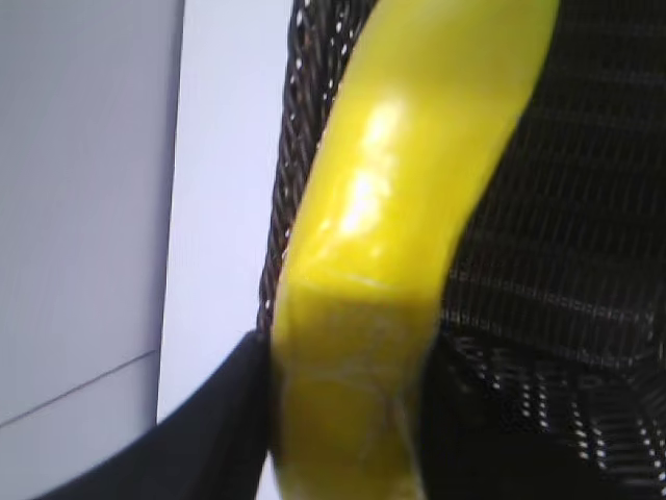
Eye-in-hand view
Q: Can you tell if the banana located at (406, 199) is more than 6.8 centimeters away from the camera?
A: yes
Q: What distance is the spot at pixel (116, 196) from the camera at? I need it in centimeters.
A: It's about 37.1 centimeters away.
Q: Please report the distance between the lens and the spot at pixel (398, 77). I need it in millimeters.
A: 90 millimeters or so.
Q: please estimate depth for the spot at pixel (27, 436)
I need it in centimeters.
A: 40.2 centimeters.
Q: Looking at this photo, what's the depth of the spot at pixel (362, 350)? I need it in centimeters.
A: Roughly 9.4 centimeters.
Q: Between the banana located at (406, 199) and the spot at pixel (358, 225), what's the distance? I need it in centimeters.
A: Around 1.0 centimeters.
